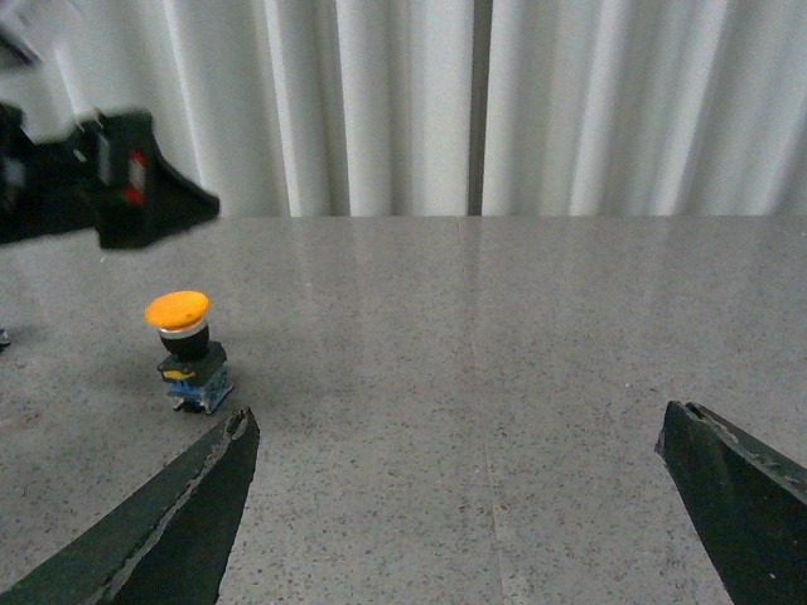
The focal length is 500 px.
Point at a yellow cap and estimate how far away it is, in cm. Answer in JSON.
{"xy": [178, 309], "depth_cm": 31.0}
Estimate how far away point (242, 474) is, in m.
0.09
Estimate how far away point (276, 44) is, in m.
0.58
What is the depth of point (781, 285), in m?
0.49
